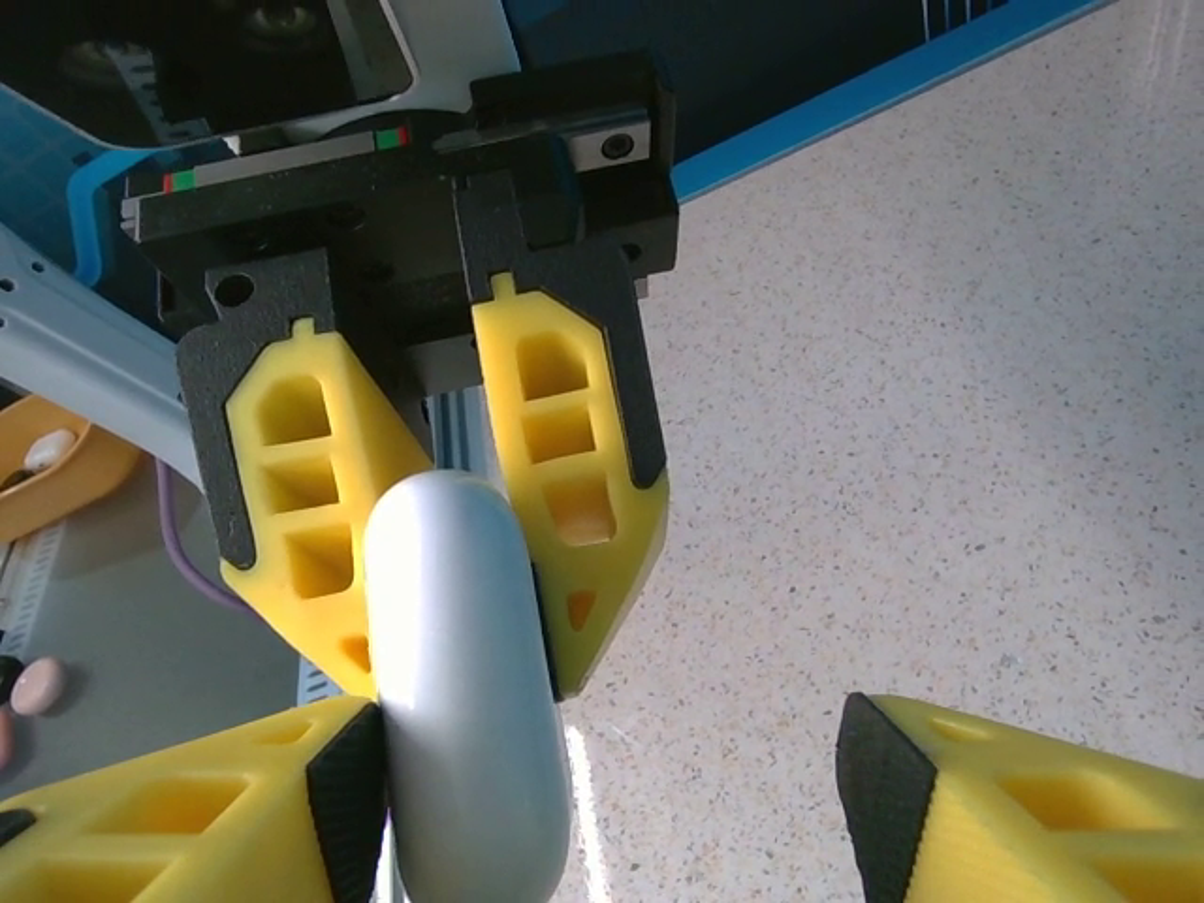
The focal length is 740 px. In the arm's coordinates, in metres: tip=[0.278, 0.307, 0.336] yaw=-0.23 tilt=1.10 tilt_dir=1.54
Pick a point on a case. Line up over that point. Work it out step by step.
Case: at (461, 697)
Spot straight below the gripper: (864, 896)
Gap right in the picture ≈ -0.015 m
Gap up in the picture ≈ 0.003 m
Picture right, in the arm's axes = (cos(yaw), sin(yaw)) = (cos(-0.23), sin(-0.23)) = (0.974, -0.228)
Picture up, in the arm's axes = (-sin(yaw), cos(yaw)) = (0.228, 0.974)
Move = gap right × picture right + gap up × picture up = -0.015 × (0.974, -0.228) + 0.003 × (0.228, 0.974) = (-0.014, 0.006) m
Target = tip + move = (0.278, 0.307) + (-0.014, 0.006) = (0.264, 0.313) m
Length of the move = √((-0.014)² + 0.006²) = 0.015 m
Lined up before the move (within 0.02 m)? 0.015 < 0.02, so yes
